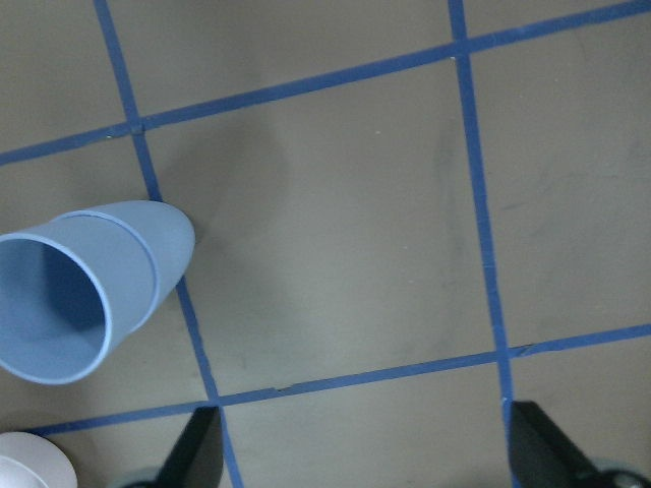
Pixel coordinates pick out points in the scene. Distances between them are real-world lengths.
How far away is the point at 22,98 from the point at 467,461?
1.587 ft

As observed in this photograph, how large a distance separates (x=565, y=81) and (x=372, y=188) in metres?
0.158

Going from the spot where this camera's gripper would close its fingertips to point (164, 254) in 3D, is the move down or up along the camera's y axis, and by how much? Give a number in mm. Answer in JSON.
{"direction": "up", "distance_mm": 50}

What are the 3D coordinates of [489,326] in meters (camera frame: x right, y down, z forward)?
(0.135, 0.069, 0.395)

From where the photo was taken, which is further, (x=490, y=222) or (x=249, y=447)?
(x=249, y=447)

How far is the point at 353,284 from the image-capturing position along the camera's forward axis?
1.285 feet

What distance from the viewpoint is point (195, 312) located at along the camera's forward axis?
407 millimetres

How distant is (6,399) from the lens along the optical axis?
0.440m

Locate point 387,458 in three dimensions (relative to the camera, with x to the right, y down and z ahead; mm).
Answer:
(55, 197, 434)

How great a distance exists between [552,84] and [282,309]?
0.271 m

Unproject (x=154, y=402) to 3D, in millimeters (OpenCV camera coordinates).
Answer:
(-159, 145, 432)

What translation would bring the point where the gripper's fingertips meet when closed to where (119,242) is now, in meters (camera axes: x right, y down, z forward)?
(-0.137, -0.059, 0.124)

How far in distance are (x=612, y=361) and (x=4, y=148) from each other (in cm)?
53.0

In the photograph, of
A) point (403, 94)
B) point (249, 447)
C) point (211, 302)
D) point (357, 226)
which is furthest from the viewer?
point (249, 447)

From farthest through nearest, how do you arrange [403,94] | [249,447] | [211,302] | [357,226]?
[249,447]
[211,302]
[357,226]
[403,94]

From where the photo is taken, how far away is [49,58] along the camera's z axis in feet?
1.171

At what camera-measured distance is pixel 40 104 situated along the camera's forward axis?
367 millimetres

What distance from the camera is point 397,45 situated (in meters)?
0.342

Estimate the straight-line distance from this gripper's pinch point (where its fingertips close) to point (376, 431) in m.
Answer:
0.292

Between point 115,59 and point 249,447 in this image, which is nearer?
point 115,59

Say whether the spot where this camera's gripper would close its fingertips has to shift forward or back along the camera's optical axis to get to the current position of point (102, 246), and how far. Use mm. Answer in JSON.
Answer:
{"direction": "forward", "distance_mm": 110}

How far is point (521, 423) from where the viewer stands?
0.445 feet

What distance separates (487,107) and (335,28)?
0.411 feet

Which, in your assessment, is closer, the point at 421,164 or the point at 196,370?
the point at 421,164

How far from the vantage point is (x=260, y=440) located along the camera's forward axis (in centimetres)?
43.7

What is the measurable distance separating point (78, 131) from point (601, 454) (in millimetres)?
524

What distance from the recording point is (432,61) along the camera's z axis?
34.3cm
